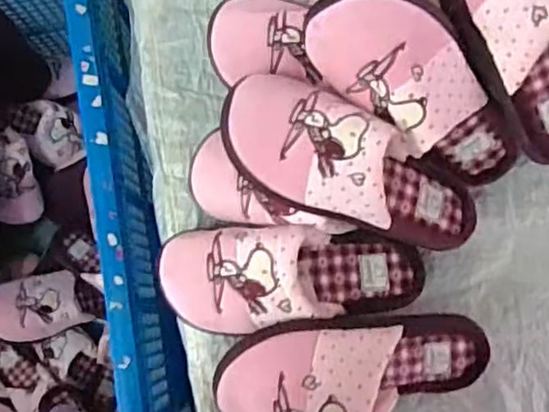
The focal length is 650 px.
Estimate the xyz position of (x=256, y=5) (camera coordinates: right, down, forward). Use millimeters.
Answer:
(-17, -182, 598)

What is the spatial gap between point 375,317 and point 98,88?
1.207 ft

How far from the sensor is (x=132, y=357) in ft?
2.096

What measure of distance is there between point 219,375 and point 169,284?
99 mm

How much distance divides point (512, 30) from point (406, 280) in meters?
0.234

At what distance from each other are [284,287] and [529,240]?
25.1 centimetres

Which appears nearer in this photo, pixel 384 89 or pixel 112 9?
pixel 384 89

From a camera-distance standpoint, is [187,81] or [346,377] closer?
[346,377]

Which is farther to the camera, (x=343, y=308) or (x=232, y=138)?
(x=343, y=308)

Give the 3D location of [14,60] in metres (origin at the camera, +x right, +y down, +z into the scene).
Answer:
(-0.409, -0.229, 1.023)

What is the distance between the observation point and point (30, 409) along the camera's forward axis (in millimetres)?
1020

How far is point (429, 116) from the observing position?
528mm

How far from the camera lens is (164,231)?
26.15 inches

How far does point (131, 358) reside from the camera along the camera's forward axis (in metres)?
0.637

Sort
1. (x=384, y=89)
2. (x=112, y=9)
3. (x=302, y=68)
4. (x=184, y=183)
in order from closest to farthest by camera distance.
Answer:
(x=384, y=89), (x=302, y=68), (x=184, y=183), (x=112, y=9)

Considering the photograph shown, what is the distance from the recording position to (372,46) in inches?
20.17

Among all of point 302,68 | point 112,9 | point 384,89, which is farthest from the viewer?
point 112,9

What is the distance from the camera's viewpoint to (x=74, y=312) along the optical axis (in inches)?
39.96

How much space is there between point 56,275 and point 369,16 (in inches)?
28.01

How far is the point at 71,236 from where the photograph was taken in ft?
3.495

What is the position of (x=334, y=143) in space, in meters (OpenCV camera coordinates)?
(0.049, -0.051, 0.534)

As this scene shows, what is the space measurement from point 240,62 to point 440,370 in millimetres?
332

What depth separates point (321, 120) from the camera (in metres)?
0.539
